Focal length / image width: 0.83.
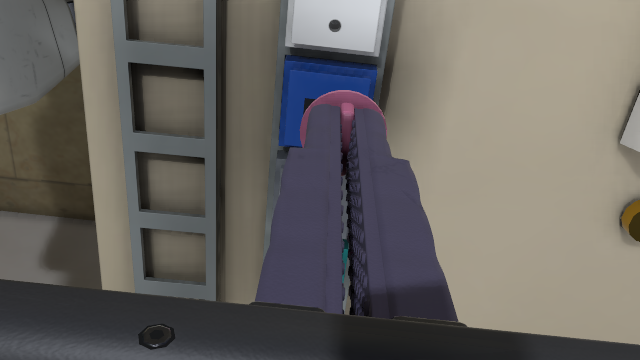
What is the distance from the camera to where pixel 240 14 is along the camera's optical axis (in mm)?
285

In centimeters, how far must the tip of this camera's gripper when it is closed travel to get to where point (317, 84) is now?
5.8

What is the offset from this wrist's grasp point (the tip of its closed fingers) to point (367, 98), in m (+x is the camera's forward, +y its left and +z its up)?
(-0.005, -0.009, 0.014)

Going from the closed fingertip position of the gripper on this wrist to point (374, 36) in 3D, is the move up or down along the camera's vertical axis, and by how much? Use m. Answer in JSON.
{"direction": "up", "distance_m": 0.049}

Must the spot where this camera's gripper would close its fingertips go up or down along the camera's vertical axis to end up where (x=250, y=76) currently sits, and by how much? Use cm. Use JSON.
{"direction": "up", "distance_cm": 4.1}

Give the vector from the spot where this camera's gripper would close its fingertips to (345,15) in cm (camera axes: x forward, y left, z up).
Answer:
(3.4, -0.2, 5.7)

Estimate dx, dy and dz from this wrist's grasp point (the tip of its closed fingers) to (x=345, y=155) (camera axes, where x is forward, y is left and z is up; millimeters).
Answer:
(-8, 0, -8)

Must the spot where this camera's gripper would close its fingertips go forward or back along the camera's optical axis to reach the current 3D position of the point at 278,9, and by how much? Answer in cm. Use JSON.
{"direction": "forward", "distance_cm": 7.6}

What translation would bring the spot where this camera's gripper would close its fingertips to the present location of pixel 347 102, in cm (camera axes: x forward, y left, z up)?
(-0.5, -0.1, 1.2)

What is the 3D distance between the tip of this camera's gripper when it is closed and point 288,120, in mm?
64

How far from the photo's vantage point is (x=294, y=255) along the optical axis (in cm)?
11.0

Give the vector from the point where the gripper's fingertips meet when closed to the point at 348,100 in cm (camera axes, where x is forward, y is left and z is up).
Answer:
(-0.5, -0.2, 1.3)

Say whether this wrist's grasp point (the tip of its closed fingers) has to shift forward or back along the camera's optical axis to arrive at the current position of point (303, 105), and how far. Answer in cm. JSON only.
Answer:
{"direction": "forward", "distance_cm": 5.4}

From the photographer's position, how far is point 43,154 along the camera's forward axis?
3.999ft

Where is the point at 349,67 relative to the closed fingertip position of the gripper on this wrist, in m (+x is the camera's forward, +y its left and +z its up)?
(0.050, -0.005, 0.037)

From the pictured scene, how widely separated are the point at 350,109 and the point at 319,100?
1.4 centimetres

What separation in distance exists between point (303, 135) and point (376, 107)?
0.099ft

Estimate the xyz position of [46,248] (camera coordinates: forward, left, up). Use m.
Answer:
(1.179, 0.602, -0.151)

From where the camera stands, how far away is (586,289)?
35.7 cm

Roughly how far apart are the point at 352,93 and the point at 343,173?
30 millimetres
